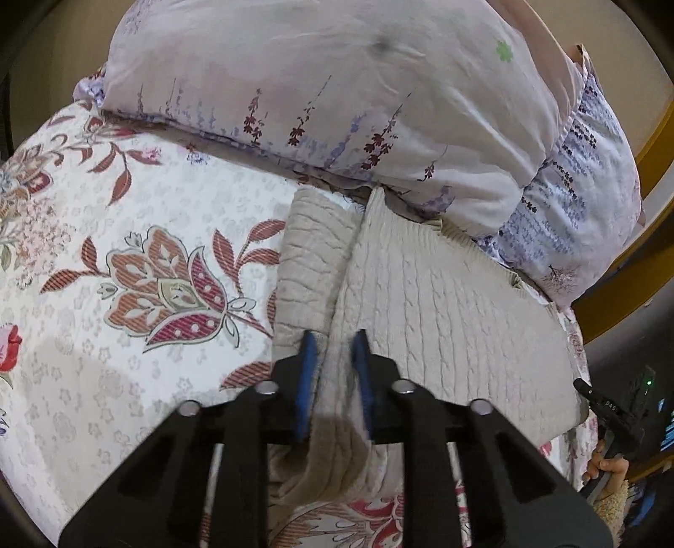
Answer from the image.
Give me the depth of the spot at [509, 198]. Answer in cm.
25.4 cm
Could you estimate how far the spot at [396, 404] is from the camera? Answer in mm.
76 mm
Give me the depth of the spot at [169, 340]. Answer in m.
0.107 m
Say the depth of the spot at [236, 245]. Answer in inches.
6.2 in
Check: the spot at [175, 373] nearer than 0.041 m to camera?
nope
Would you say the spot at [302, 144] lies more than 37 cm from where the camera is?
nope
